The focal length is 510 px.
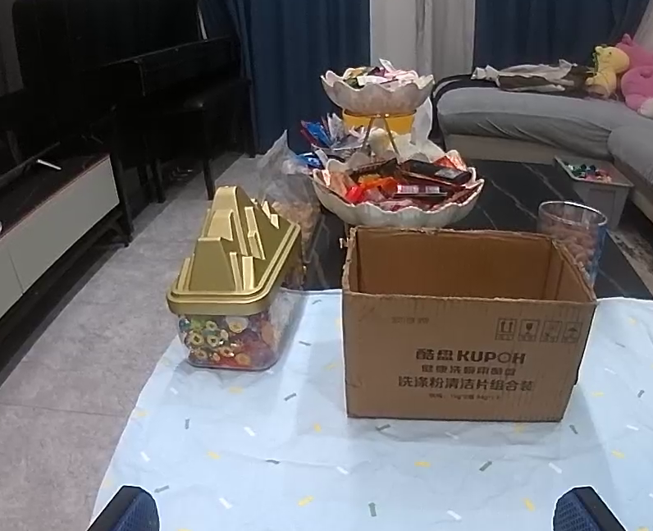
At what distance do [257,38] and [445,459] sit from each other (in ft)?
8.980

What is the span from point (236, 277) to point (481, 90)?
1.999 meters

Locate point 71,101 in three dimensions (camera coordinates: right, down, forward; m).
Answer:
(-1.014, -0.692, 1.774)

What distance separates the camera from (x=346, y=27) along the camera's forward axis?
2593 mm

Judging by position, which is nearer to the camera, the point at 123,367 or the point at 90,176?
the point at 123,367

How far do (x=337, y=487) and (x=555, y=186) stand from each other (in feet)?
3.215

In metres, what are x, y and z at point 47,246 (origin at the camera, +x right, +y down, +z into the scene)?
(-0.896, -0.092, 1.450)

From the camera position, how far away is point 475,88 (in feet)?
7.263

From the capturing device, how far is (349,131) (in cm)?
123.1

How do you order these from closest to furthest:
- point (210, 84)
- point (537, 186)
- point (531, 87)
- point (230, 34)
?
point (537, 186), point (531, 87), point (210, 84), point (230, 34)

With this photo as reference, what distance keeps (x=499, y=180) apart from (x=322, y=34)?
1.873 metres

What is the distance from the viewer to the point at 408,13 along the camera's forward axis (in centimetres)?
252.3

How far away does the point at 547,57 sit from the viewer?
2597 mm

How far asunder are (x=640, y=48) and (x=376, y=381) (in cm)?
290.5

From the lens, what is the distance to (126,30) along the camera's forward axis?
207.5 centimetres

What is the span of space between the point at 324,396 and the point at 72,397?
36.83 inches

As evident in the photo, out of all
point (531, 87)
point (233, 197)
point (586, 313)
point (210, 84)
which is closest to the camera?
point (586, 313)

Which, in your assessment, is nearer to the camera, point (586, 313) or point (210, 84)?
point (586, 313)

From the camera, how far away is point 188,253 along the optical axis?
1.858 m

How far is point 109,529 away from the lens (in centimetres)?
8.3

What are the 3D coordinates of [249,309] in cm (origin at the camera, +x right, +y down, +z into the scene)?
(-8.4, 4.7, 54.5)

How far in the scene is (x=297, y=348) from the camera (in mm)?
623

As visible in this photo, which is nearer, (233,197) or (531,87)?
(233,197)
